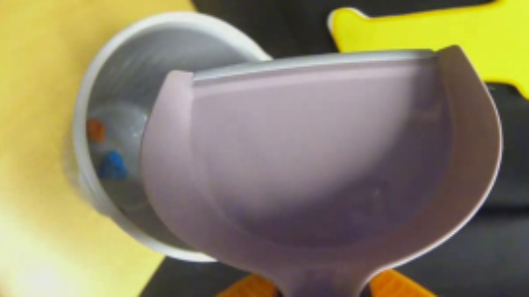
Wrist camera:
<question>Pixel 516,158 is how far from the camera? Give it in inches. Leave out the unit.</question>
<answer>11.9</answer>
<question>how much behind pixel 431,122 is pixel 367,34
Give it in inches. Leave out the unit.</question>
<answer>6.8</answer>
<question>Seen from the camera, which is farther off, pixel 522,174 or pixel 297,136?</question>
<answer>pixel 522,174</answer>
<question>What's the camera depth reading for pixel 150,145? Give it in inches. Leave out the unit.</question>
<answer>5.9</answer>
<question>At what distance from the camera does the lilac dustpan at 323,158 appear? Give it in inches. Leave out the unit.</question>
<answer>6.2</answer>
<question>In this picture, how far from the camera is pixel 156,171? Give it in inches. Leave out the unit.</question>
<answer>5.8</answer>
